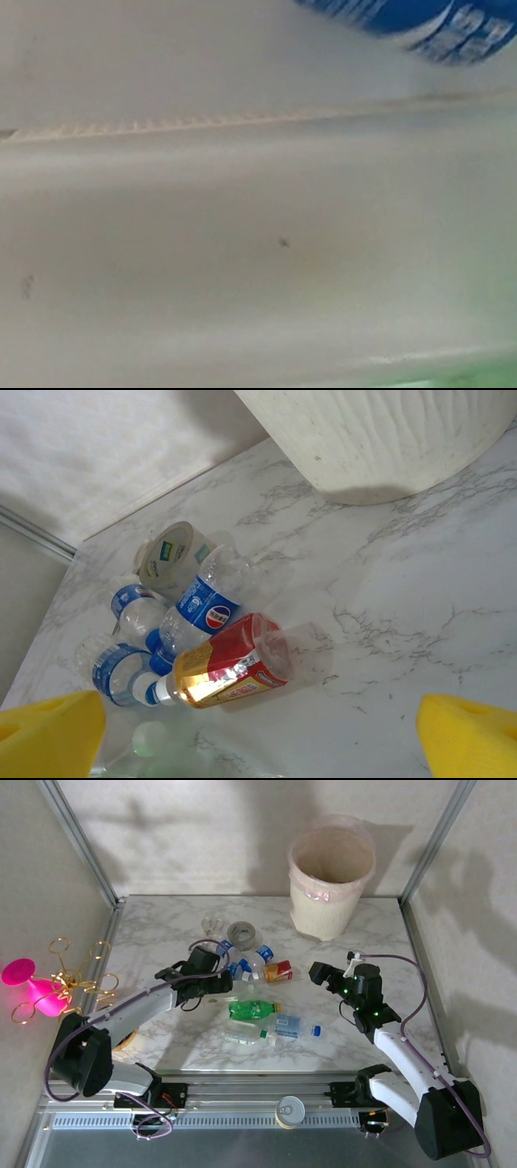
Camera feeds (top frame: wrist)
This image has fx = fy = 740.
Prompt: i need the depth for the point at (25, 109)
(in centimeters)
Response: 18 cm

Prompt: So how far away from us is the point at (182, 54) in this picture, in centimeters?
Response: 19 cm

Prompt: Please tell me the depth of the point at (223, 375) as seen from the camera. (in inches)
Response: 8 in

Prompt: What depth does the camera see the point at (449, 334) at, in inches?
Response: 8 in

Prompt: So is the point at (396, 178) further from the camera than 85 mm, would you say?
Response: Yes

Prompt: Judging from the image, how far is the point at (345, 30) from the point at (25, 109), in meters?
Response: 0.09 m

